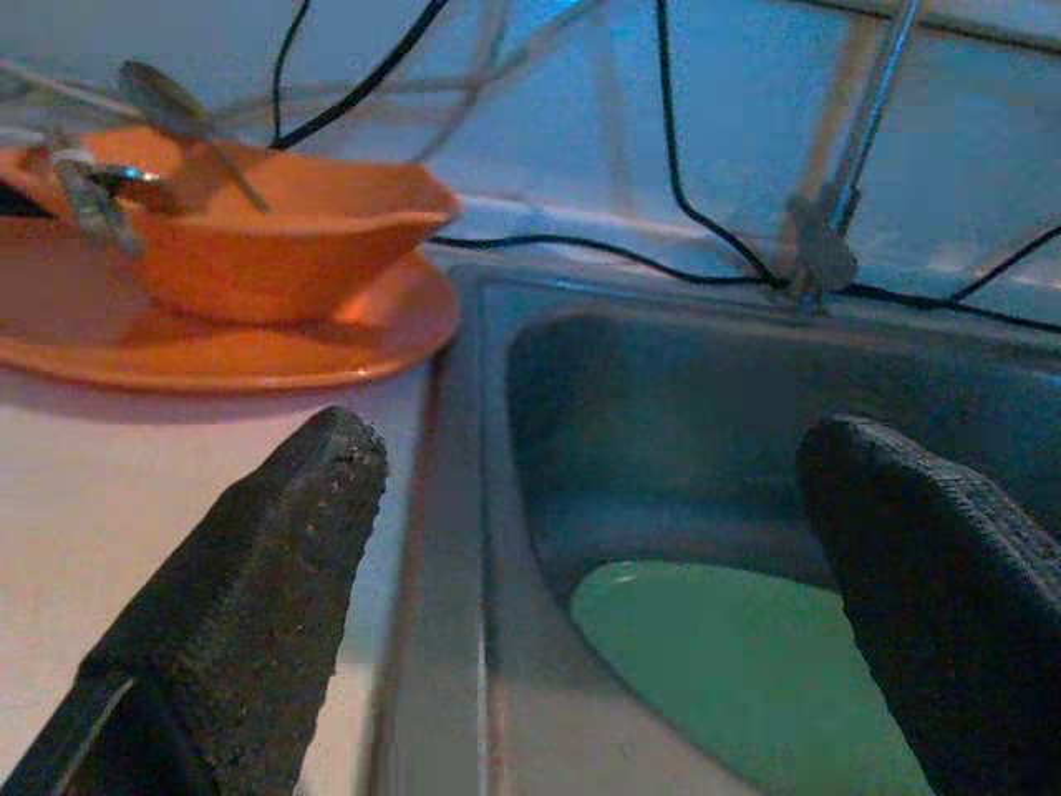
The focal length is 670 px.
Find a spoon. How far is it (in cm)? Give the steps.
Pixel: (163, 100)
Edge pixels: (125, 63), (271, 209)
Size in the image = √((271 − 125)² + (209 − 63)²) = 206 px
Actual size ≈ 10.6 cm
Depth = focal length × actual size / size in the image = 670 × 10.6 / 206 = 34.5 cm
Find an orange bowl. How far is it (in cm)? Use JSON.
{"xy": [289, 274], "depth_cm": 24.3}
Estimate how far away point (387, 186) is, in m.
0.352
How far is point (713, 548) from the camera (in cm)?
48.5
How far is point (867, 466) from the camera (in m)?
0.085
